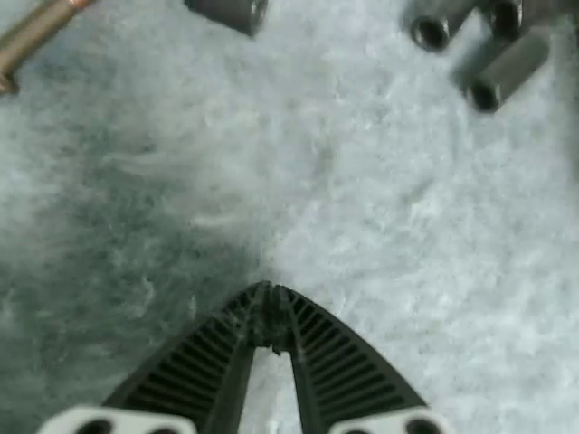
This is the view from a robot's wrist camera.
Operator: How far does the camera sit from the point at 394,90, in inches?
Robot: 7 in
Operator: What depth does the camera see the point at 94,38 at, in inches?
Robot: 6 in
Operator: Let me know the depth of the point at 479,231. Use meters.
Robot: 0.16 m
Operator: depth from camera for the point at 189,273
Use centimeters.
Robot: 14 cm
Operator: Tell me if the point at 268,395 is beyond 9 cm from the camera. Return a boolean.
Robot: true
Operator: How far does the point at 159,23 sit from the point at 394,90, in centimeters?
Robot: 10 cm
